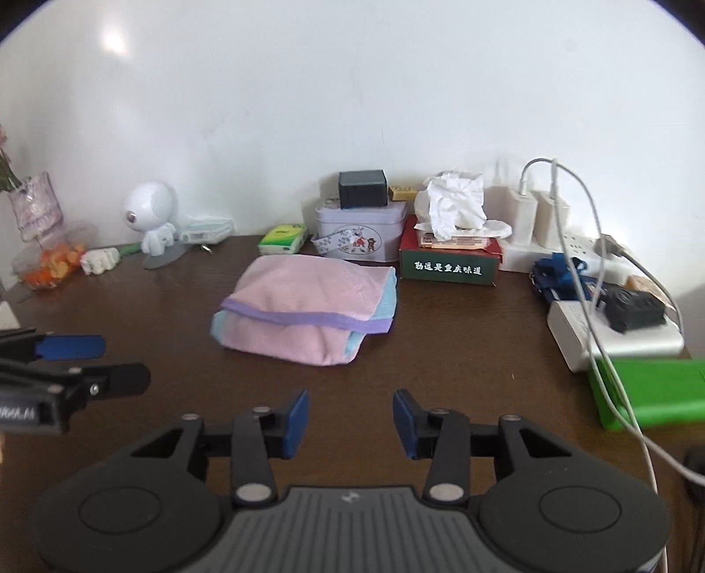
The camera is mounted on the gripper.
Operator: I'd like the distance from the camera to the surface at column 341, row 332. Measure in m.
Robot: 0.250 metres.
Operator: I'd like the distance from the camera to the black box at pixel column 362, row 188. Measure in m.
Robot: 0.341 metres.
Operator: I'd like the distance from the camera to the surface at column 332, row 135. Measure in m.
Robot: 0.372 metres.
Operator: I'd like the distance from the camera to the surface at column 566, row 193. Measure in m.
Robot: 0.306 metres.
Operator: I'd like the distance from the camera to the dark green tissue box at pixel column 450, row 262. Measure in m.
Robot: 0.321 metres.
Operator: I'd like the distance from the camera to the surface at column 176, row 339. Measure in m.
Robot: 0.302 metres.
